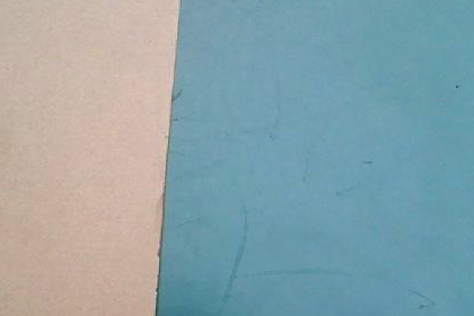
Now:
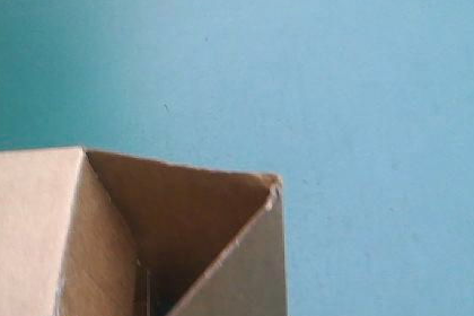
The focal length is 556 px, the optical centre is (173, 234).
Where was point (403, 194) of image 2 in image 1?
out of view
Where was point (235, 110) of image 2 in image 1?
out of view
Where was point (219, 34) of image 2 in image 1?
out of view
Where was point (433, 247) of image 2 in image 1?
out of view
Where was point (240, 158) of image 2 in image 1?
out of view
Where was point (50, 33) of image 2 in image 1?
out of view
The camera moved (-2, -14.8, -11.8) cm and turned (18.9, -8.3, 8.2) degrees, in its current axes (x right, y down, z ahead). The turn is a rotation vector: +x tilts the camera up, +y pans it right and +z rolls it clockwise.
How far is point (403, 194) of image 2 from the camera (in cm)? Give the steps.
Same point in image 1: out of view, so can't triangulate
Depth ≈ 44.1 cm
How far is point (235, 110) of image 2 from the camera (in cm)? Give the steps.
Same point in image 1: out of view, so can't triangulate
Depth ≈ 50.7 cm
